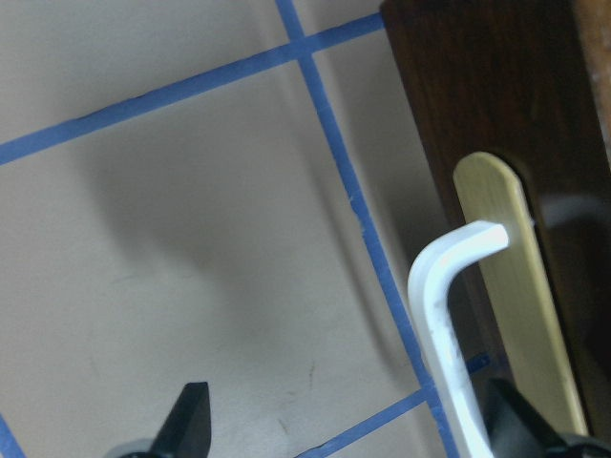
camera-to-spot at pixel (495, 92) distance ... 0.15 meters
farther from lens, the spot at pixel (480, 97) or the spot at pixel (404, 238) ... the spot at pixel (404, 238)
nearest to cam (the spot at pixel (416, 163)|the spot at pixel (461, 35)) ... the spot at pixel (461, 35)
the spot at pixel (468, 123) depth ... 0.17 meters
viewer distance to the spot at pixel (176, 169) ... 0.25 meters
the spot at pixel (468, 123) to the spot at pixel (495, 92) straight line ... 0.02 meters
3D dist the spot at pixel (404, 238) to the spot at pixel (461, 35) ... 0.15 meters
